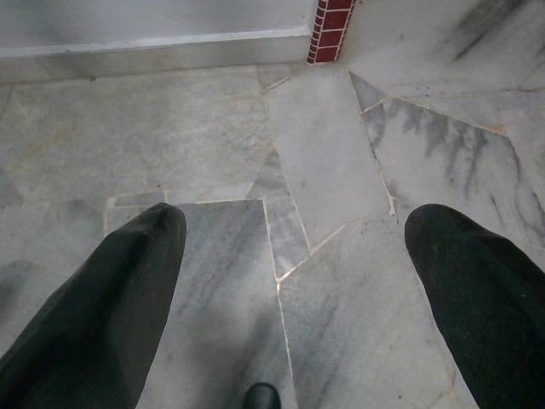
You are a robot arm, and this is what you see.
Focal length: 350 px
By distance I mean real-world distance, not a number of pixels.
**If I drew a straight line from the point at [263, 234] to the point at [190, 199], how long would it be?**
About 16.8 centimeters.

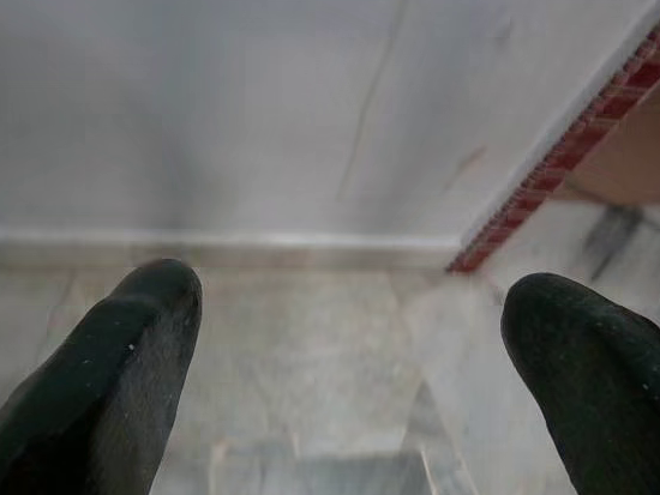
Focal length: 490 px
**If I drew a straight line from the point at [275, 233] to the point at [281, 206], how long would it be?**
About 6.6 centimeters.

